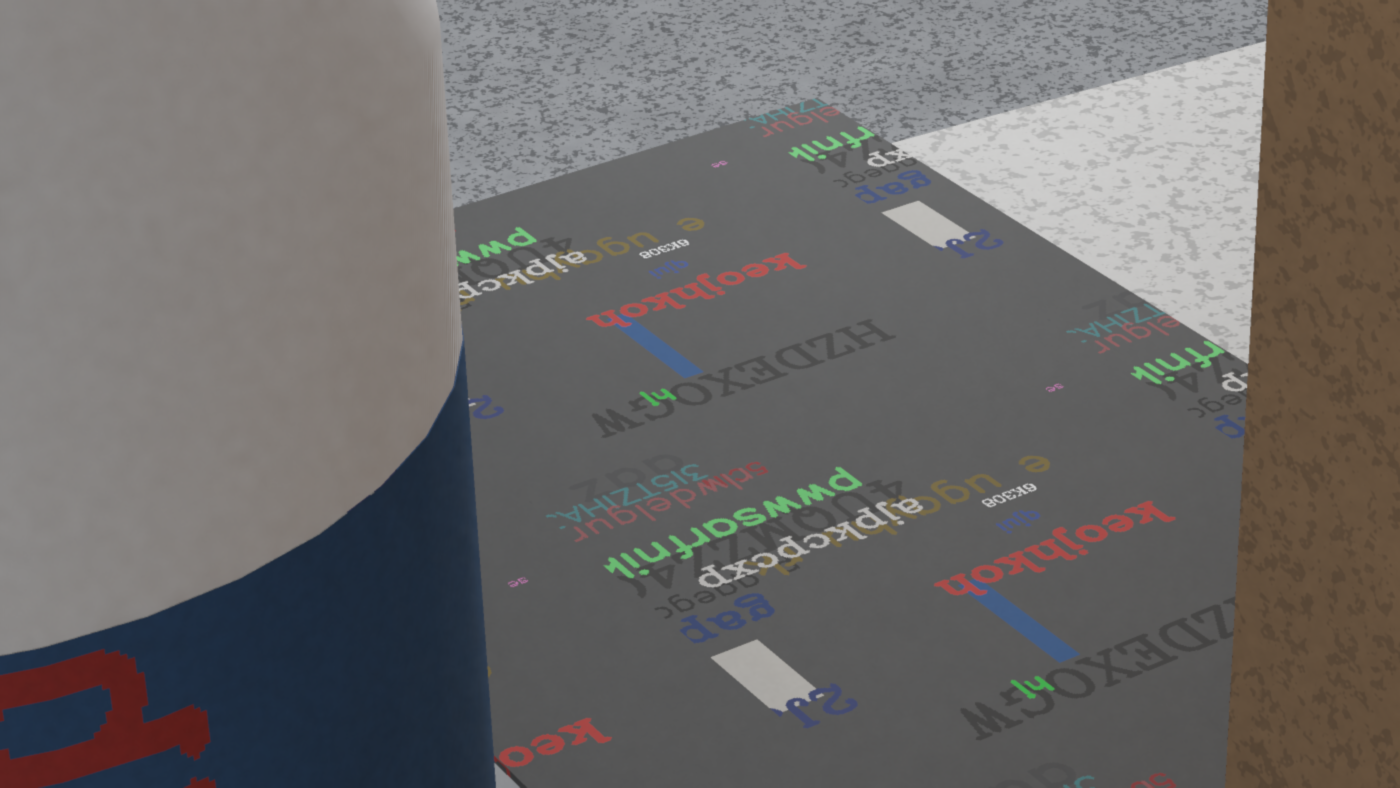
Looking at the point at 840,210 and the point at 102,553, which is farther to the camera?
the point at 840,210

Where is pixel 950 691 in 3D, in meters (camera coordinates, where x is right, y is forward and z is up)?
(0.027, 0.389, -0.032)

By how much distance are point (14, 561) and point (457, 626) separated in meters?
0.038

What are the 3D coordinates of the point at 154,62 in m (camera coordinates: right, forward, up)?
(-0.028, 0.185, 0.017)

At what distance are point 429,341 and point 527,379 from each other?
0.798ft

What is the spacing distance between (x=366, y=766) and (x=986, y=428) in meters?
0.234

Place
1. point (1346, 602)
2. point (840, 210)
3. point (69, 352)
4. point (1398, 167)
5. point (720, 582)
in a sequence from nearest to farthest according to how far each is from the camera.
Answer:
point (69, 352)
point (1398, 167)
point (1346, 602)
point (720, 582)
point (840, 210)

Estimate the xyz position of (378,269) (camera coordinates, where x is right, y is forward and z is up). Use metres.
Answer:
(-0.018, 0.200, 0.007)

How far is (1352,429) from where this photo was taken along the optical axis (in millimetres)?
265

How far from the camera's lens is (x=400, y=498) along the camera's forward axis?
0.681 feet

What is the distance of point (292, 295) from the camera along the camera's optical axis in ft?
0.633

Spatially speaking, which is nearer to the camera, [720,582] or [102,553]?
[102,553]

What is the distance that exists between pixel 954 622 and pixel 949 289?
3.10 inches

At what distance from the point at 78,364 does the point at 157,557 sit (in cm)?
1.3

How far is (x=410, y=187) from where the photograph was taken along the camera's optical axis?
20.2 cm

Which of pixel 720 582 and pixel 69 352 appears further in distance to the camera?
pixel 720 582

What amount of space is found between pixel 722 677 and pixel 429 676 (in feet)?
0.587

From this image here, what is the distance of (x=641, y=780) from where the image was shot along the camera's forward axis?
377mm

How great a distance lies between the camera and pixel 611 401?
0.446m

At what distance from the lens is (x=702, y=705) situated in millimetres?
389

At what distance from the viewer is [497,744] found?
38.3 cm

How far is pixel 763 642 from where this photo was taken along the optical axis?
39.9 cm

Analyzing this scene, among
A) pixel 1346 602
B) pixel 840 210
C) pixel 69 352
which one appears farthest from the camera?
pixel 840 210
